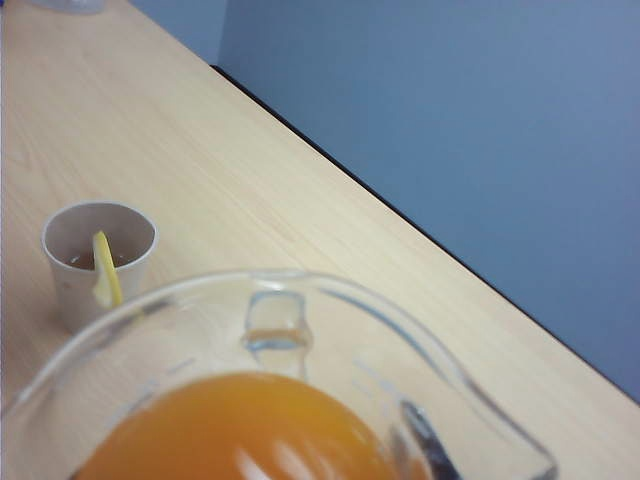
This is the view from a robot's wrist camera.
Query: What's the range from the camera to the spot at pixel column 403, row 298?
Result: 53 centimeters
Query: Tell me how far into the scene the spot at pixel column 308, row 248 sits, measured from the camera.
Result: 54 centimeters
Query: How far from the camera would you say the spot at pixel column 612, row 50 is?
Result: 128 centimeters
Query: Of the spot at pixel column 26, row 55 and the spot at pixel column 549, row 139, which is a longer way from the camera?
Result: The spot at pixel column 549, row 139
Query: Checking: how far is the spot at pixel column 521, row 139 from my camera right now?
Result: 153 centimeters
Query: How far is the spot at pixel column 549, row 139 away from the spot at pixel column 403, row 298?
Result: 120 centimeters
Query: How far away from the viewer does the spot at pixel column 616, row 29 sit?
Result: 126 centimeters
